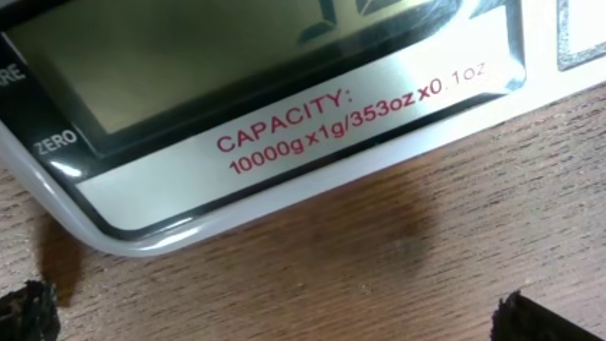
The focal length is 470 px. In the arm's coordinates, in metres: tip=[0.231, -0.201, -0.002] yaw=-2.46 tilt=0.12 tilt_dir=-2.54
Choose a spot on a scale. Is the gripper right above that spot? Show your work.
Scale: at (201, 51)
Spot straight below the gripper: (274, 279)
Error right in the image ~ -0.012 m
Error up in the image ~ 0.057 m
Image right, in the arm's axes = (cos(yaw), sin(yaw)) = (cos(-2.46), sin(-2.46)) = (-0.777, -0.630)
Image up, in the arm's axes = (-sin(yaw), cos(yaw)) = (0.630, -0.777)
Move = error right * image right + error up * image up = -0.012 * (-0.777, -0.630) + 0.057 * (0.630, -0.777) = (0.045, -0.037) m
New position = tip + move = (0.231, -0.201) + (0.045, -0.037) = (0.276, -0.238) m
Length of the move = sqrt(0.045**2 + (-0.037)**2) = 0.058 m
Lined up (within 0.02 m)? 0.058 >= 0.02, so no
